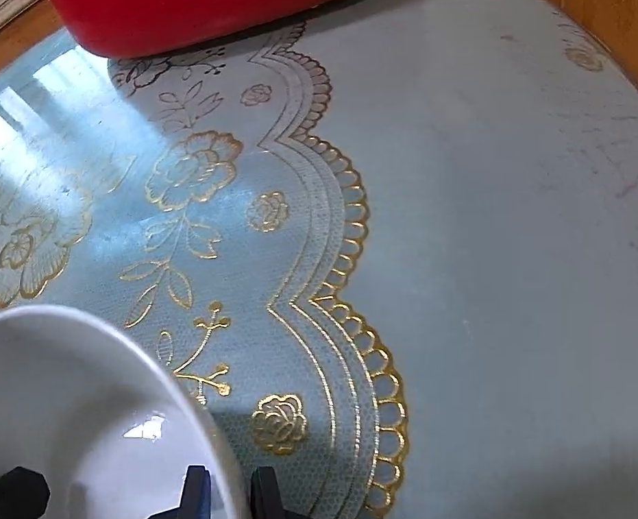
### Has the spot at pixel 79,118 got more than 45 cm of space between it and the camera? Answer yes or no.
no

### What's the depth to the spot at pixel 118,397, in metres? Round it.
0.12 m

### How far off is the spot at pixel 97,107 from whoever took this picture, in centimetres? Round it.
29 cm

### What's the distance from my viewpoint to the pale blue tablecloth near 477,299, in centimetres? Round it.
14 cm

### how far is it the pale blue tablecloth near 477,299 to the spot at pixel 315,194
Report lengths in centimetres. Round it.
8 cm

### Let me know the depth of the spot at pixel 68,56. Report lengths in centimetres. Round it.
40 cm

